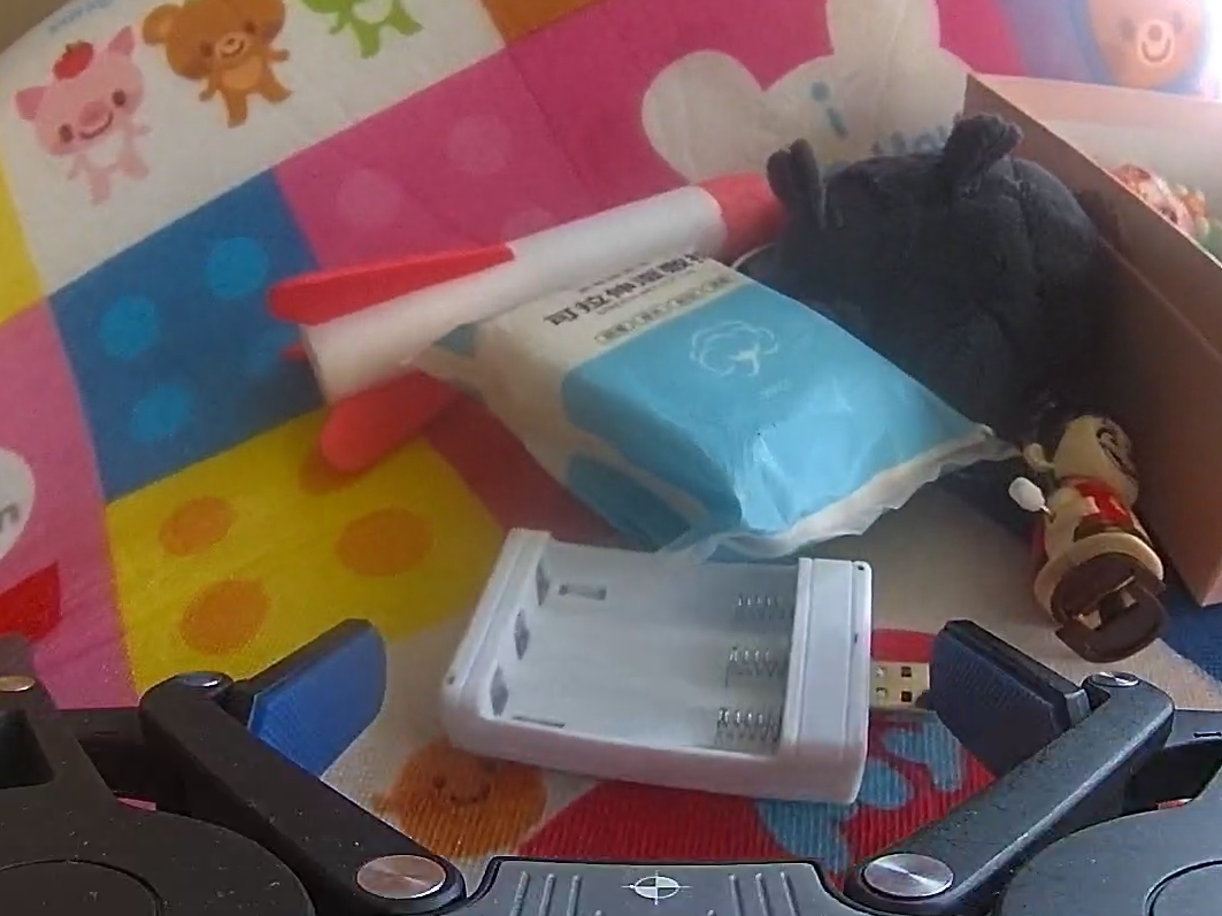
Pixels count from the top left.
What is the true length of the white battery charger, not its size in pixels?

0.075 meters

What's the spatial distance between the blue-and-white tissue pack at pixel x=721, y=397 and the USB stick at pixel x=905, y=678?

0.068 meters

ok so the black plush and the red-and-white toy rocket, which one is further away from the camera in this shot

The red-and-white toy rocket

Camera-to-blue-and-white tissue pack range?

0.170 meters

what is distance of the white battery charger to the camera

0.157 meters

